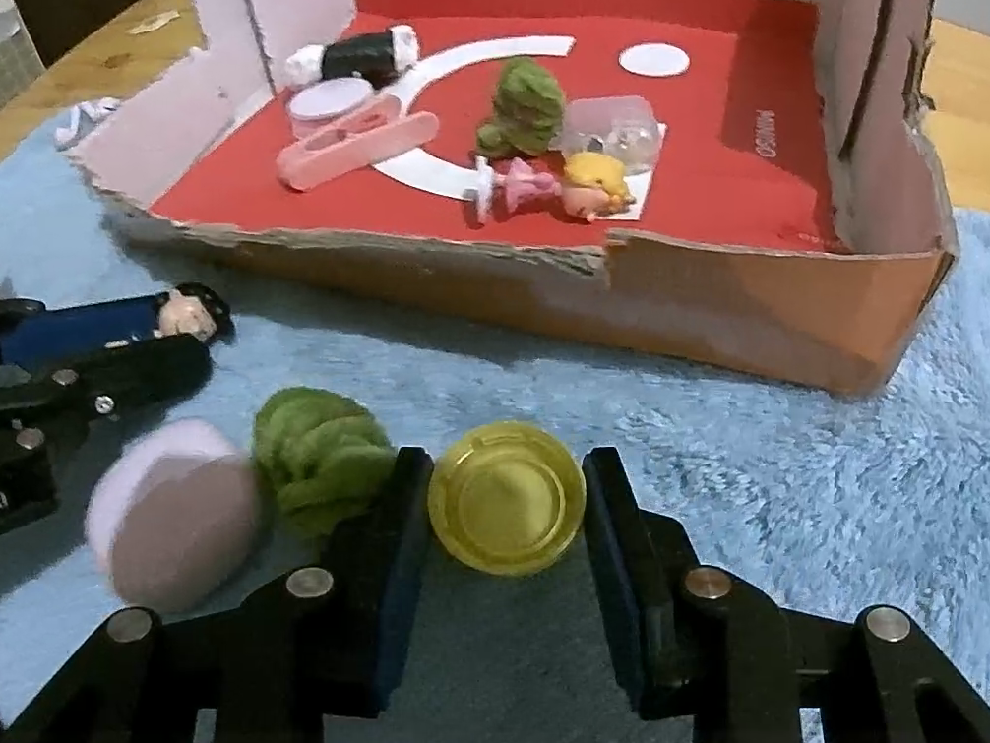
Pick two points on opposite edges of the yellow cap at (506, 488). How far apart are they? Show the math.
Physical size ≈ 3.0 cm
Edge pixels: (506, 422), (506, 575)
Apparent size = 575 - 422 = 153 px
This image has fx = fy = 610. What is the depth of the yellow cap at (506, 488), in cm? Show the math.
Distance = focal length * physical size / apparent size = 610 * 3.0 / 153 = 12.0 cm
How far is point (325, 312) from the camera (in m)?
0.183
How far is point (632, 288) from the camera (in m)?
0.126
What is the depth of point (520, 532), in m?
0.110
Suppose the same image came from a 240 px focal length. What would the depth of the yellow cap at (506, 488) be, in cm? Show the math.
Distance = focal length * physical size / apparent size = 240 * 3.0 / 153 = 4.7 cm
